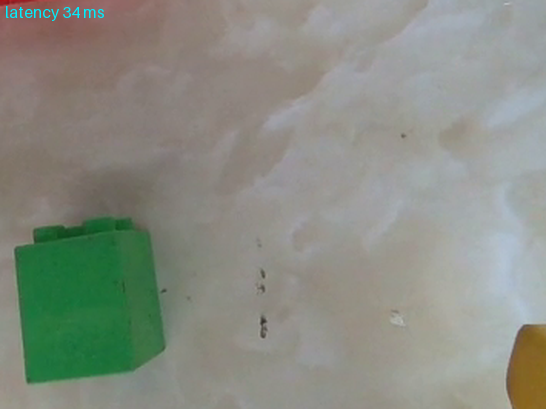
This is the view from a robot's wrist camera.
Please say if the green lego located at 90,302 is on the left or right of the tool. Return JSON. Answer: {"result": "left"}
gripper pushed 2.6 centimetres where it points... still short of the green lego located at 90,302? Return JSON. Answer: {"result": true}
